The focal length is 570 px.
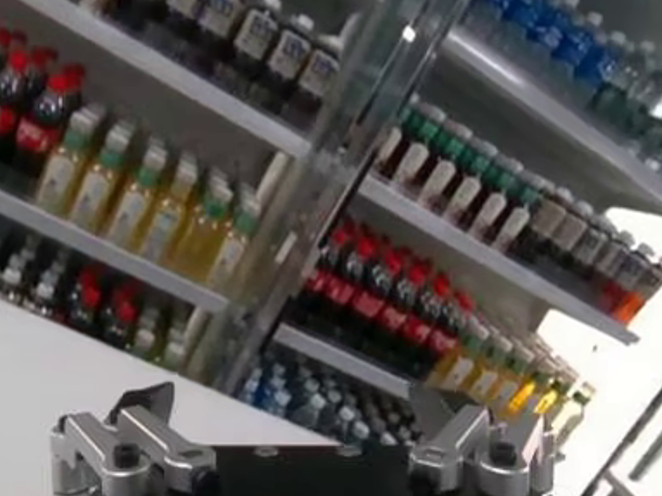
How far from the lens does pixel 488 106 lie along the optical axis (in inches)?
58.53

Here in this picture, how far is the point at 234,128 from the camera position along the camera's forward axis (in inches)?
54.53

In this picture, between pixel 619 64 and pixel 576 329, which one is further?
pixel 576 329

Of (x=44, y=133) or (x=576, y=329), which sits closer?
(x=44, y=133)

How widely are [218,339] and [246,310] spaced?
10.0 centimetres

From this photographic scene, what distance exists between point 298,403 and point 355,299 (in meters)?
0.278

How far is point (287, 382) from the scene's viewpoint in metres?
1.345

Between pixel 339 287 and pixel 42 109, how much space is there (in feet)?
2.230

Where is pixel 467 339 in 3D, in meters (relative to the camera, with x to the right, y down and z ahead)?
(0.311, 0.213, 1.369)

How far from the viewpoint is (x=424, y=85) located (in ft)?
4.782

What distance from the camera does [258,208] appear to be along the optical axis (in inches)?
44.74

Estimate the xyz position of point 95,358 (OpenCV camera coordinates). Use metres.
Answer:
(-0.232, 0.109, 0.537)

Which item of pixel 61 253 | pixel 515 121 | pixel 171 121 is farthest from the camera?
pixel 515 121

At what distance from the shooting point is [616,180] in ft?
5.068

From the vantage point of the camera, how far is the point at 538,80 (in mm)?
1322

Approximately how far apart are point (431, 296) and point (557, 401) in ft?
1.495

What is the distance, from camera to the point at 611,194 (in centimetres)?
174.5

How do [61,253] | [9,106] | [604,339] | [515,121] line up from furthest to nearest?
1. [604,339]
2. [515,121]
3. [61,253]
4. [9,106]

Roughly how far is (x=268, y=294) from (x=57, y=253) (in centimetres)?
51.3

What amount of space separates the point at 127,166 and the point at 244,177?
41.0 centimetres

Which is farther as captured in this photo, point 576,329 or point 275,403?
point 576,329

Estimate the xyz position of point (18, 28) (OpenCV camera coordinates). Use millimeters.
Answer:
(-688, -483, 1181)

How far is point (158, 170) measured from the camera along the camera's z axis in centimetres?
106.3
